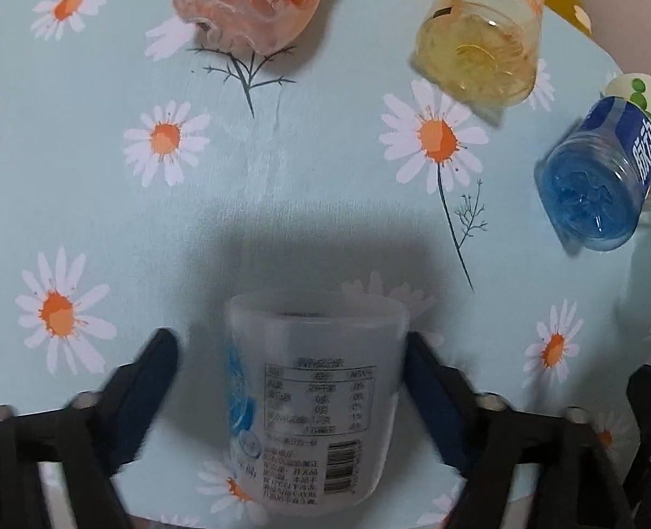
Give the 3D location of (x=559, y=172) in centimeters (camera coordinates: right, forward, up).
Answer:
(12.9, 14.2, 4.7)

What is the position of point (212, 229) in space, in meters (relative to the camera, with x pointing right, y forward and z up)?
(-0.047, 0.132, 0.014)

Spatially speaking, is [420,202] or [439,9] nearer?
[439,9]

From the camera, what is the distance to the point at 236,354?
0.302ft

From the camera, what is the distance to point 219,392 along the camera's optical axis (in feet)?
0.448

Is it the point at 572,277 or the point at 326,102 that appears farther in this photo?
the point at 572,277

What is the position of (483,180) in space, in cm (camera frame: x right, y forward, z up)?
(8.3, 15.5, 4.2)

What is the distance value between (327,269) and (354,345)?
59 millimetres

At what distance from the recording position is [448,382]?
85 millimetres

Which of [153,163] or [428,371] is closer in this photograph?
[428,371]

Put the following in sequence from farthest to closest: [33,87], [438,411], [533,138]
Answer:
[533,138]
[33,87]
[438,411]

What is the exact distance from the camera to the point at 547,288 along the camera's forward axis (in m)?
0.169

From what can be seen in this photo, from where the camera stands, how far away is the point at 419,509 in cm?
16.3

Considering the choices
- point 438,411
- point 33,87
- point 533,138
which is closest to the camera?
point 438,411

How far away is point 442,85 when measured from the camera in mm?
146

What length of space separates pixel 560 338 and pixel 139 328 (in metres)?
0.243

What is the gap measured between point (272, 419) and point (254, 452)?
0.016 metres

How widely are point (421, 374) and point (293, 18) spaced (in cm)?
13.2

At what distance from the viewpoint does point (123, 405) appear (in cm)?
6.7

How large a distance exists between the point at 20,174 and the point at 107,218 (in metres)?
0.064

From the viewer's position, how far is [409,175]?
146mm

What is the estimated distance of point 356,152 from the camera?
0.141m

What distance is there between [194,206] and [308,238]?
0.050 m
